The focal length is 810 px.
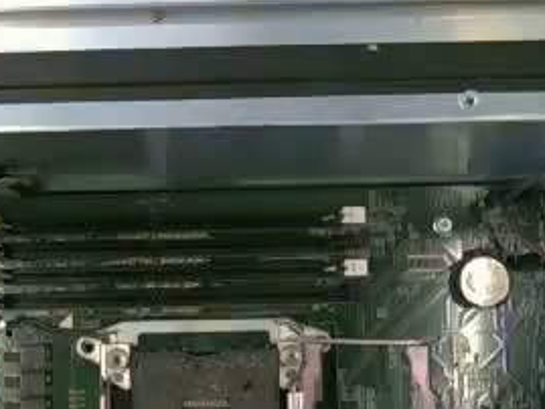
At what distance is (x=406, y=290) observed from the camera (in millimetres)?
335

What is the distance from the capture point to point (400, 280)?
0.336 meters

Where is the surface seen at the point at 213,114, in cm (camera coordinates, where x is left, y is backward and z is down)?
(1.4, -18.4, -2.0)

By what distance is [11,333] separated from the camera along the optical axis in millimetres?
313

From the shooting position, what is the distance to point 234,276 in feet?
1.071

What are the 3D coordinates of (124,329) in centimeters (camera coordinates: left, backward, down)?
(6.0, -31.9, 5.0)

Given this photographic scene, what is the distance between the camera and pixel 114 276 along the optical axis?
321 mm

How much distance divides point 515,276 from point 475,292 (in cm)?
2.1

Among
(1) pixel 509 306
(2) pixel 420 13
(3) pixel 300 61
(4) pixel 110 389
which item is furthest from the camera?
(2) pixel 420 13

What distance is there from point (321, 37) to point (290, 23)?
0.015 meters

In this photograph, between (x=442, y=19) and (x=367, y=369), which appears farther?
(x=442, y=19)

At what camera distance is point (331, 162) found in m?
0.297

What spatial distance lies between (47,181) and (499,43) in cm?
19.3

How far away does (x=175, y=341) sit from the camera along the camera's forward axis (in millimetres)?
319

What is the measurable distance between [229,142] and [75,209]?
0.327 feet

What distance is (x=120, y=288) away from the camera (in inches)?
12.63

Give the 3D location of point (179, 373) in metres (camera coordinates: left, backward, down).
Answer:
(0.037, -0.317, 0.067)

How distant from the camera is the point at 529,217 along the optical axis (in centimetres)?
34.5

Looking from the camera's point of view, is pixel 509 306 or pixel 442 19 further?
pixel 442 19

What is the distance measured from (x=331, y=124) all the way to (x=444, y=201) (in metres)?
0.165

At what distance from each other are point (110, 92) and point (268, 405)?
17.6 centimetres

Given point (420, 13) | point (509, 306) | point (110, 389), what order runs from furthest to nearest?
point (420, 13) > point (509, 306) > point (110, 389)

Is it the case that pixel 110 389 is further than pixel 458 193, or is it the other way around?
pixel 458 193
